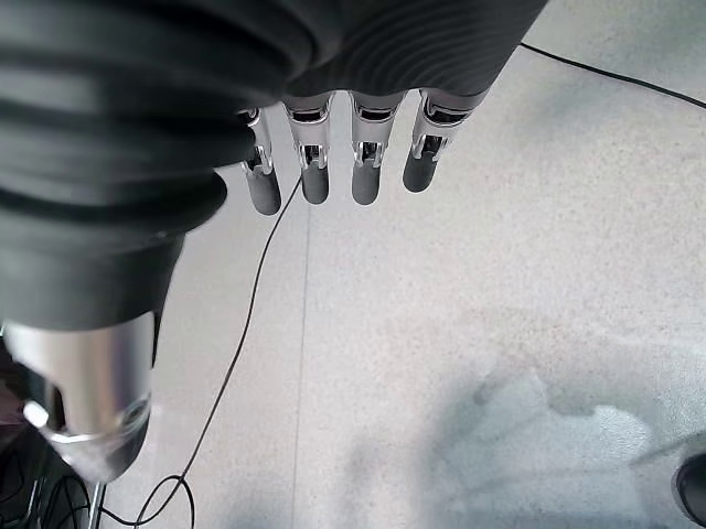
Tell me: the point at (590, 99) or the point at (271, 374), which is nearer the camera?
The point at (590, 99)
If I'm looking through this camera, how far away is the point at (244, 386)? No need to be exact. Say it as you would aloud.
Seventy-three centimetres
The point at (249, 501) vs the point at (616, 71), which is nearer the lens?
The point at (616, 71)
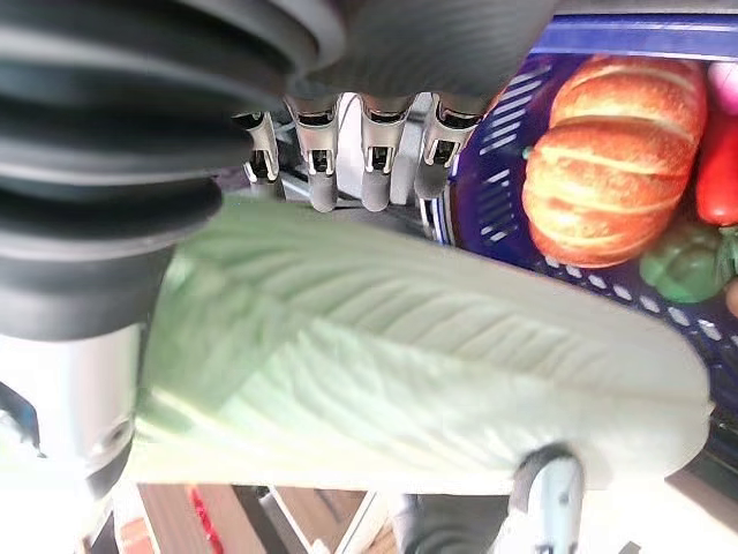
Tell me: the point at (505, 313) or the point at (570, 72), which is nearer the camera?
The point at (505, 313)
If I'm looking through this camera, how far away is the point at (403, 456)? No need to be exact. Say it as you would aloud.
Twelve centimetres
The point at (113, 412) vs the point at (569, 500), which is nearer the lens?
The point at (113, 412)
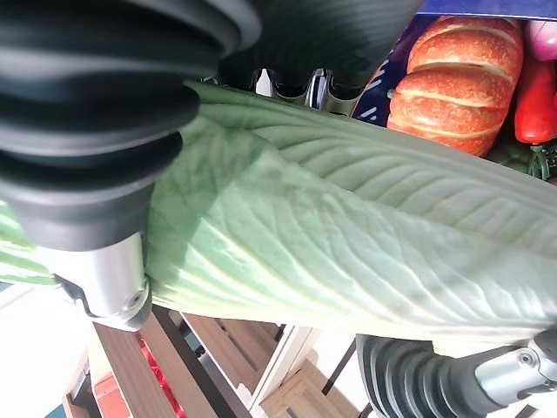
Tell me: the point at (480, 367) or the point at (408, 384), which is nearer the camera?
The point at (480, 367)
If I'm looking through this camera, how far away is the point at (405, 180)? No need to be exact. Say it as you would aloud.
Ten centimetres
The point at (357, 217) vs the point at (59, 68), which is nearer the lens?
The point at (59, 68)
